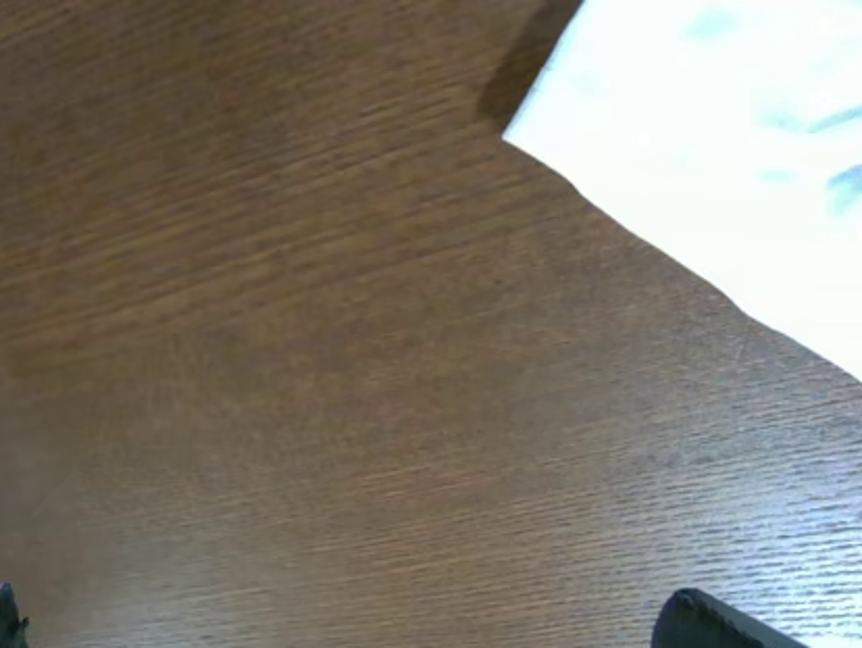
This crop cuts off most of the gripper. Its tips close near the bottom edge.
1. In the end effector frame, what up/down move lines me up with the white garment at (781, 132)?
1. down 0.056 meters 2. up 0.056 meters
2
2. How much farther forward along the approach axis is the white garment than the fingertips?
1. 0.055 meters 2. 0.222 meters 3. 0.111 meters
3
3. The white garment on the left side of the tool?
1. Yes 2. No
2
